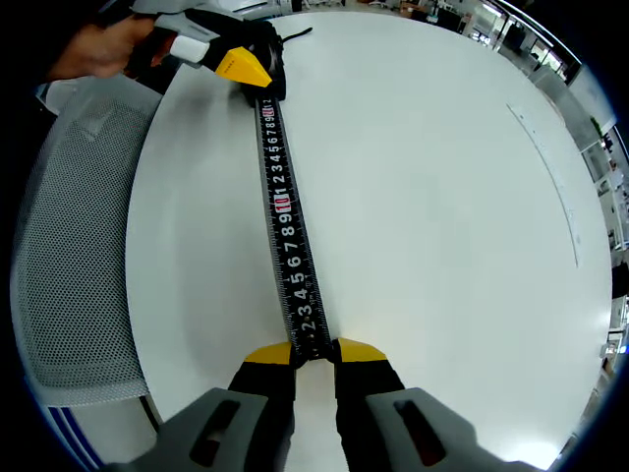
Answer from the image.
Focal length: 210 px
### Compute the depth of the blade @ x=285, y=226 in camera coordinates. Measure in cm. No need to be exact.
Its depth is about 13 centimeters.

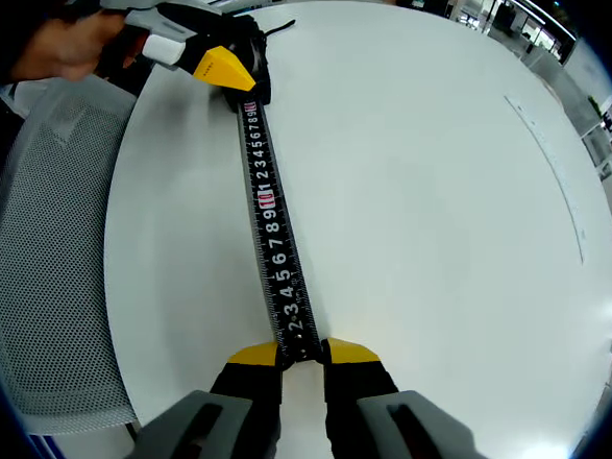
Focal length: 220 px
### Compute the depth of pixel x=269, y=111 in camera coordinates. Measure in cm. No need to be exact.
Its depth is about 18 centimeters.

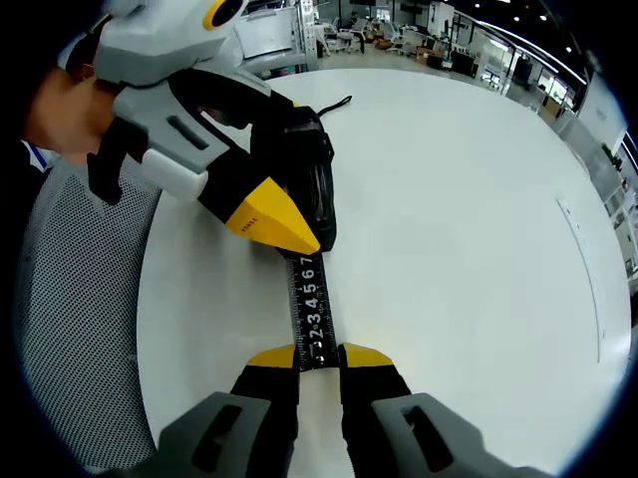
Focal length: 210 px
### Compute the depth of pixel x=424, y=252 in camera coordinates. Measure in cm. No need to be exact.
Its depth is about 15 centimeters.

